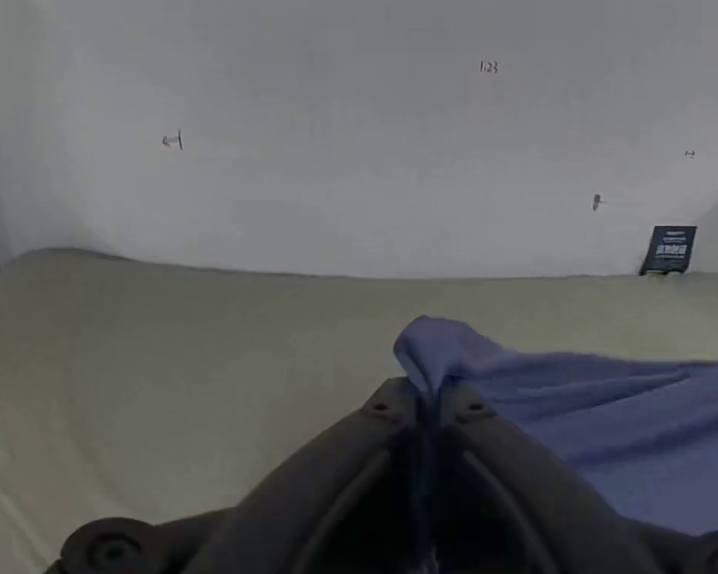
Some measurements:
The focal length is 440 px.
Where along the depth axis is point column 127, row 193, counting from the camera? 90.1 centimeters
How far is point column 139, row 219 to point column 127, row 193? 6.6 centimeters
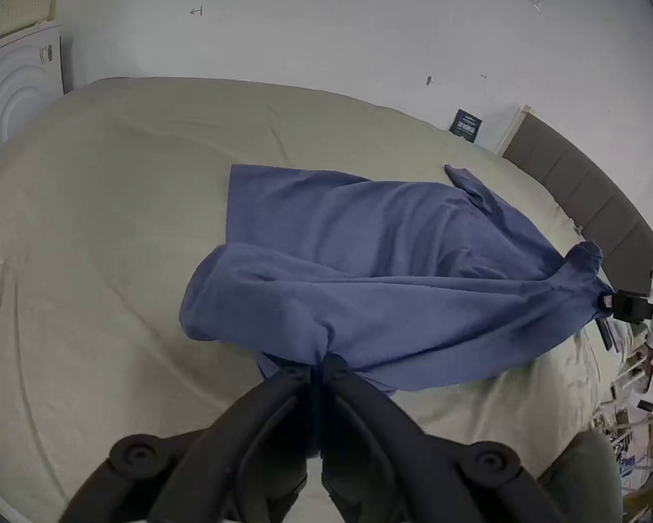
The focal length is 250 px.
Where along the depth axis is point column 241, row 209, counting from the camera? 24.5 centimeters
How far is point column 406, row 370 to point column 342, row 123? 58.2 centimeters
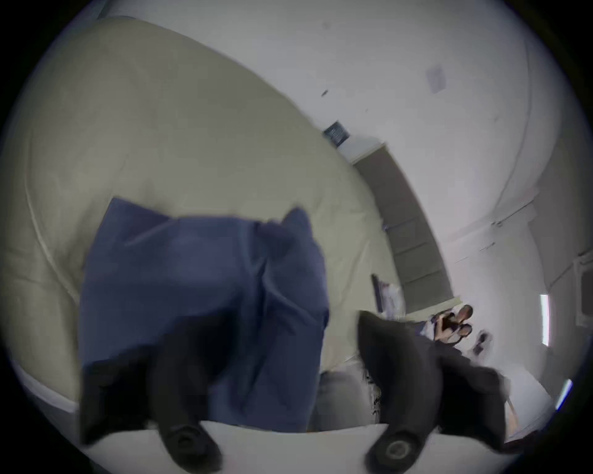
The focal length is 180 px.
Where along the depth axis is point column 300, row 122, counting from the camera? 70.3 centimeters
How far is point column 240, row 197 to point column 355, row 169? 119.1 centimeters
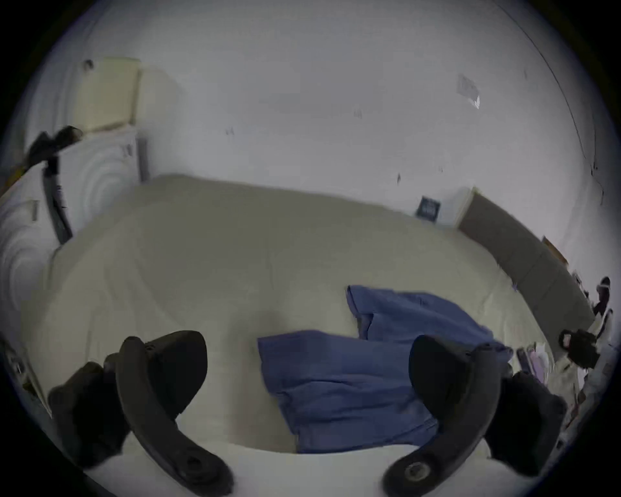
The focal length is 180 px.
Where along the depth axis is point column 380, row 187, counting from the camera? 97.8 centimeters
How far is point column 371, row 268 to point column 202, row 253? 42.7 centimeters
